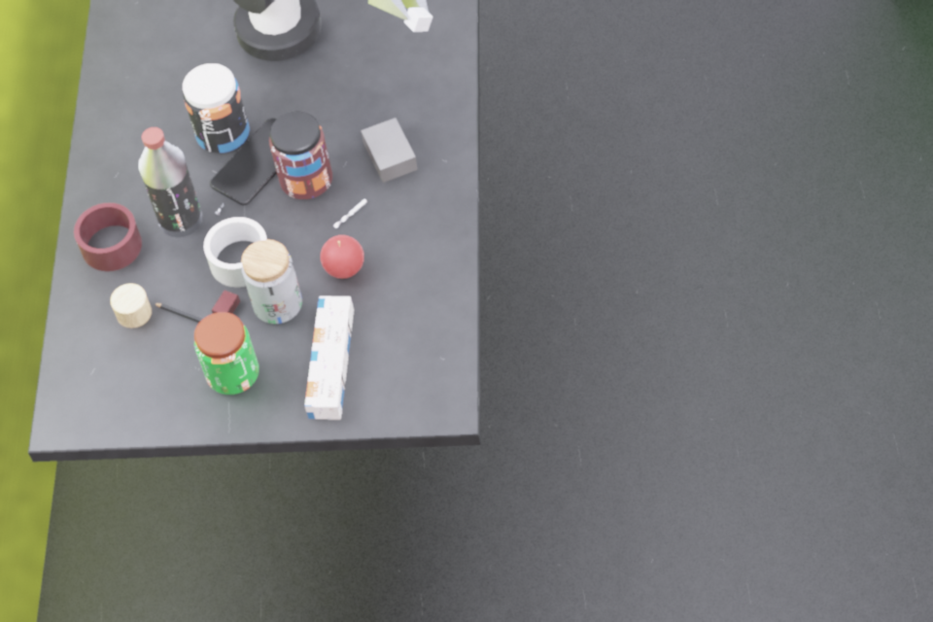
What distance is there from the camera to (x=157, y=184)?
2900 mm

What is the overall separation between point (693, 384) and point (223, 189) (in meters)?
1.04

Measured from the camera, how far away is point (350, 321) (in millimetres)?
2886

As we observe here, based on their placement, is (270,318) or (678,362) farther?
(678,362)

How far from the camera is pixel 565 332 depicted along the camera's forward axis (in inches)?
146.89

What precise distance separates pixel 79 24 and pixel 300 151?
1.20 meters

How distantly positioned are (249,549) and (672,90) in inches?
49.89

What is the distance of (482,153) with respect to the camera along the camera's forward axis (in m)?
3.98

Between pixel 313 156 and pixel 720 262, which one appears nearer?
pixel 313 156

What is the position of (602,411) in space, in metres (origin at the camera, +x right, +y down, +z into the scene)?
(0.245, 0.182, 3.633)

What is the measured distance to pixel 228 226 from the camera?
2.96 m

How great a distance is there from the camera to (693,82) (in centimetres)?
403.2

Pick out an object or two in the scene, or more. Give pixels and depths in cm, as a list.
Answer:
- cylinder (130, 305): 290.0 cm

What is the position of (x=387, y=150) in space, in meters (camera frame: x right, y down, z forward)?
(-0.119, -0.242, 3.030)

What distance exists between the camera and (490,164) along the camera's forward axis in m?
3.96

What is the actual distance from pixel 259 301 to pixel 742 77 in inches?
59.46

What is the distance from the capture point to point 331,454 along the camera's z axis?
362.9cm
